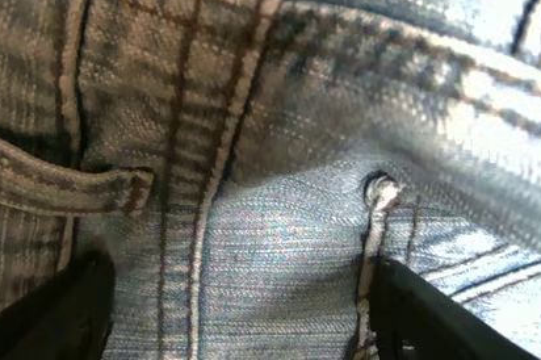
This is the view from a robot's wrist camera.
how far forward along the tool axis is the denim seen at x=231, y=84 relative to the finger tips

0.005 m ahead.

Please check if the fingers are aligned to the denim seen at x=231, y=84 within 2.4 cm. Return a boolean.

False

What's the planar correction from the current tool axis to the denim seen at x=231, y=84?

Go 0.002 m to the left and 0.043 m up.

